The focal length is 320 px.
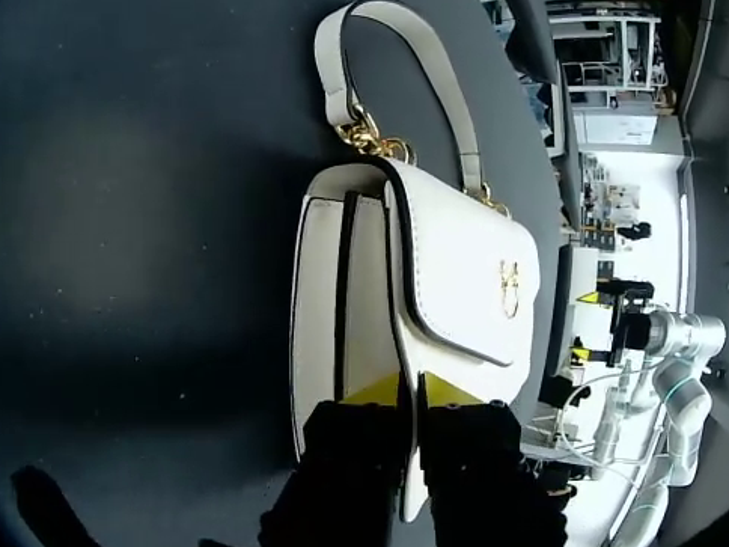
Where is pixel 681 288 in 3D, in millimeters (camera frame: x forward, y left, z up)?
(3079, -4831, -304)

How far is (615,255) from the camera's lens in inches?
155.50

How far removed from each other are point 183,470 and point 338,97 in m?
0.162

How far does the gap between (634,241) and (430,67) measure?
558.5 cm

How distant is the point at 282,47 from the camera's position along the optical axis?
10.6 cm

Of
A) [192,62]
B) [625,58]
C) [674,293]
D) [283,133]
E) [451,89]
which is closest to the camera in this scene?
[192,62]

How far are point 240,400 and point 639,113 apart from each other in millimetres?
5106

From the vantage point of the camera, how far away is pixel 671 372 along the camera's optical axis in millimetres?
408

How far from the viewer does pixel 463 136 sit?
0.225 m

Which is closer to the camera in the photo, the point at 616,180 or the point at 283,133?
the point at 283,133

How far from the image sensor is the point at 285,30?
0.104 meters

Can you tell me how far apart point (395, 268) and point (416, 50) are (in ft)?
0.538

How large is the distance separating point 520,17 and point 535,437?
530.2 centimetres

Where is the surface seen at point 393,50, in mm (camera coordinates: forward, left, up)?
(160, -13, 136)

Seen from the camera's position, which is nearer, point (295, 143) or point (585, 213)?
point (295, 143)

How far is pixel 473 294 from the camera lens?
0.434ft

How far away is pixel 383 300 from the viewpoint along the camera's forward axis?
11.6 cm

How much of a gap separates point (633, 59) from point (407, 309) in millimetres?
4446

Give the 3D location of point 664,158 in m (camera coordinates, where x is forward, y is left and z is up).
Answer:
(3.215, -4.856, 1.886)

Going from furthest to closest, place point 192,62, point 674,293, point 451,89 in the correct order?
point 674,293 > point 451,89 > point 192,62

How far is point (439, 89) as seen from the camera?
7.83 inches

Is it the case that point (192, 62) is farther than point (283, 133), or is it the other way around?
point (283, 133)

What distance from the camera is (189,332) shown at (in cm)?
9.5
